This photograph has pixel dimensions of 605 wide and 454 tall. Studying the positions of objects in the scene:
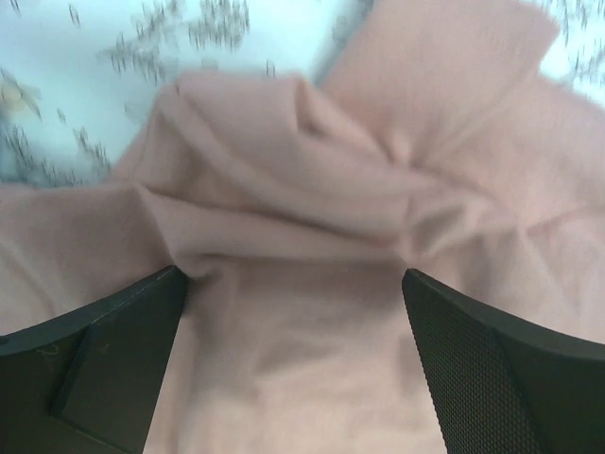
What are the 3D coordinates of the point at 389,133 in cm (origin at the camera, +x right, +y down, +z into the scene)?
(3.7, -3.7, 14.2)

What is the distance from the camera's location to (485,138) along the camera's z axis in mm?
148

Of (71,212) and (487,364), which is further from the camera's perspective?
(71,212)

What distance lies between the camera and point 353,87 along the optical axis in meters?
0.14

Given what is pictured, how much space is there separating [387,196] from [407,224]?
0.047 ft

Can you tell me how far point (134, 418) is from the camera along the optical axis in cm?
10.5

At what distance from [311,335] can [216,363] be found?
0.130 feet

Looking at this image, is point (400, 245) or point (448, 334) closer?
point (448, 334)

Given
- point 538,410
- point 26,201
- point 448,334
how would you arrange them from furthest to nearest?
point 26,201 → point 448,334 → point 538,410

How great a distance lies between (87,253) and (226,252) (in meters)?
0.05

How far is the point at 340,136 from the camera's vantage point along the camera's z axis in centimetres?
13.3

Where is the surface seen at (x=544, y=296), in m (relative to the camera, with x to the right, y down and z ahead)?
(0.108, 0.029, 0.159)

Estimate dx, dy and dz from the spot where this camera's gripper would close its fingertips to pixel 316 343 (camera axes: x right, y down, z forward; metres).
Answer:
(0.010, 0.028, 0.003)

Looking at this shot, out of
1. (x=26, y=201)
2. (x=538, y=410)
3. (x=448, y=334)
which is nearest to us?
(x=538, y=410)

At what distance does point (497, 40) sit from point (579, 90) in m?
0.04

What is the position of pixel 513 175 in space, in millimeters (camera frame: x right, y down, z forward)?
(91, -23, 153)

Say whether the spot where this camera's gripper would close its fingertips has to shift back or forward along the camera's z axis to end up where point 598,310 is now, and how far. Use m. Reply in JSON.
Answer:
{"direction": "forward", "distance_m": 0.025}

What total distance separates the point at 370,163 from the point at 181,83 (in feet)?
0.23

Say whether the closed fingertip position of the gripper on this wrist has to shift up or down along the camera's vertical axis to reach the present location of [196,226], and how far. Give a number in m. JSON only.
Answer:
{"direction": "up", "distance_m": 0.019}

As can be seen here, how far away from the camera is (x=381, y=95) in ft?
0.46

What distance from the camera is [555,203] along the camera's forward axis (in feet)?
0.52

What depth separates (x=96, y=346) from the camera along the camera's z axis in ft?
0.28

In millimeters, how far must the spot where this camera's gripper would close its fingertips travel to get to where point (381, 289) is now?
37

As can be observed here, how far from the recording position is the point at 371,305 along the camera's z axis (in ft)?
0.50

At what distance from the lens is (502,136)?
14.9 centimetres

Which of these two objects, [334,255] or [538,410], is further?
[334,255]
